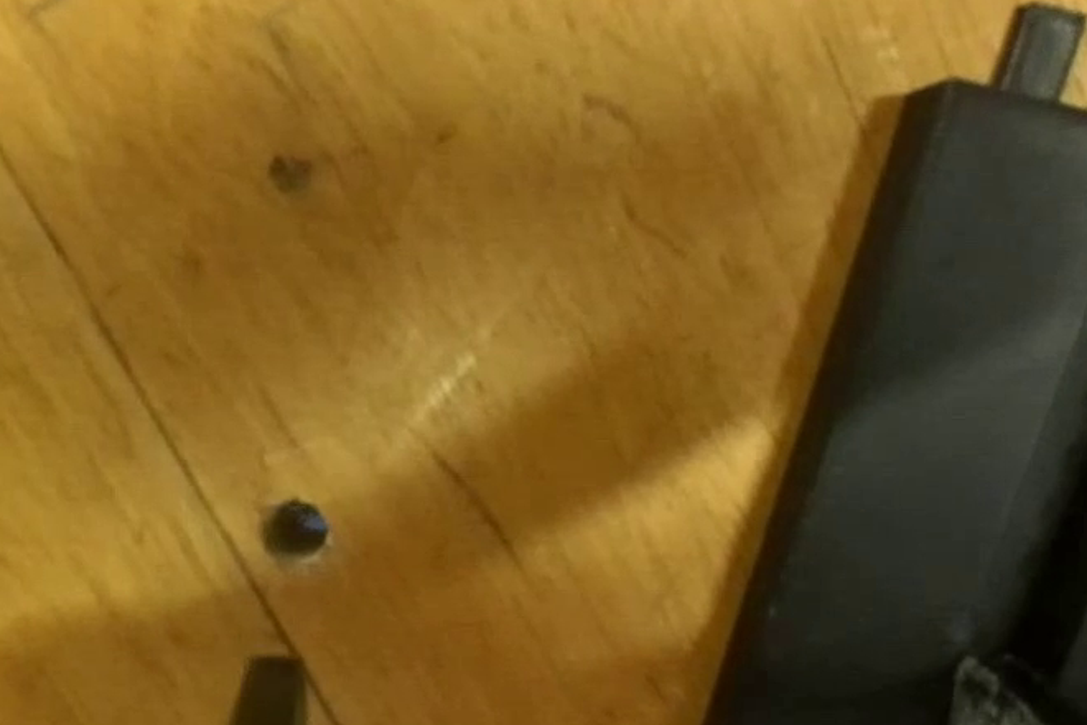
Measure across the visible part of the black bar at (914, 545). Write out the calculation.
Actual size ≈ 3.4 cm
Endpoints: (780, 502), (1025, 581)
Apparent size = sqrt((1025 - 780)^2 + (581 - 502)^2) = 257 px
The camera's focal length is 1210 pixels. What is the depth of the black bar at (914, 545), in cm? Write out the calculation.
Depth = focal length * actual size / apparent size = 1210 * 3.4 / 257 = 16.0 cm
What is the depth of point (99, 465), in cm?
17.1
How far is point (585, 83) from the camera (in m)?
0.155
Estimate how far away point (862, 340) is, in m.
0.149
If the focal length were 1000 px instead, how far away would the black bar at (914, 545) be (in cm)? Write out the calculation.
Depth = focal length * actual size / apparent size = 1000 * 3.4 / 257 = 13.2 cm
